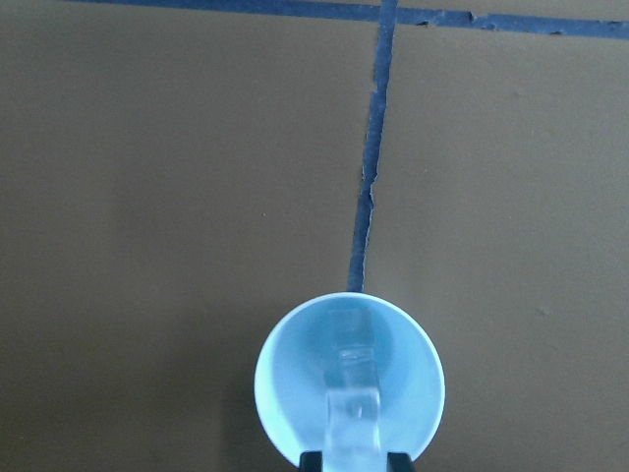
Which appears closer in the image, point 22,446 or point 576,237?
point 576,237

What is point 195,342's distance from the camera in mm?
274

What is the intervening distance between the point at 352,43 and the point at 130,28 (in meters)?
0.139

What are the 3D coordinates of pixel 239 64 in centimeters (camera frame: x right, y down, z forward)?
(-4.6, -10.3, 27.6)

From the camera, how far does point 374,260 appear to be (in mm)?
266

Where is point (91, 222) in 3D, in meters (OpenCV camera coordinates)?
(-0.139, -0.007, 0.281)

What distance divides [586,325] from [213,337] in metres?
0.214

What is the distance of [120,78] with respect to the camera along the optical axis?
28.2 cm

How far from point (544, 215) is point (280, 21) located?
19.3 centimetres

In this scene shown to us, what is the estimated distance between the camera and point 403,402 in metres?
0.216

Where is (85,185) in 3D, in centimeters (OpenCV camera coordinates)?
(-14.3, -3.1, 28.2)

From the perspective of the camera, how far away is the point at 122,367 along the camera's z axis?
277mm

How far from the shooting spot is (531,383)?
0.257 metres

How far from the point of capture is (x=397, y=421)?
21.0 cm

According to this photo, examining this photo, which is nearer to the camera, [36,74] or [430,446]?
[430,446]

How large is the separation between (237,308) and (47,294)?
0.396 feet

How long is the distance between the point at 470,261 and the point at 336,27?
0.522 ft

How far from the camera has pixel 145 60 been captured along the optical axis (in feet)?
0.922

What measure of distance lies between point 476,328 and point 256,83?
0.194 meters

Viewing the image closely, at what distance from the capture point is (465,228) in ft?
0.860

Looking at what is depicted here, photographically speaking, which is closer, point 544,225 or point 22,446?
point 544,225
